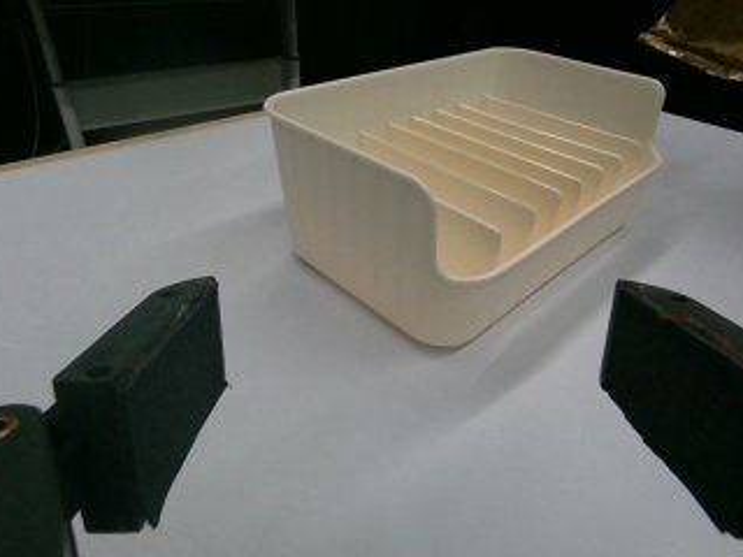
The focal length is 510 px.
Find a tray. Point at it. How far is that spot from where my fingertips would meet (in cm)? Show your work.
Where the fingertips would meet: pixel (407, 312), depth ≈ 11.4 cm
Tray: pixel (384, 219), depth ≈ 22.2 cm
Forward = object depth - fingertip depth = 22.2 - 11.4 = 10.8 cm
Right of the fingertips ≈ -0.1 cm
Down from the fingertips ≈ -3.4 cm
Straight-line distance = √(forward² + right² + down²) = √(10.8² + (-0.1)² + (-3.4)²) = 11.3 cm
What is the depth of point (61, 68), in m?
1.418
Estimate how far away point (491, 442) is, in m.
0.210
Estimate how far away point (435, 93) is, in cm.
34.7
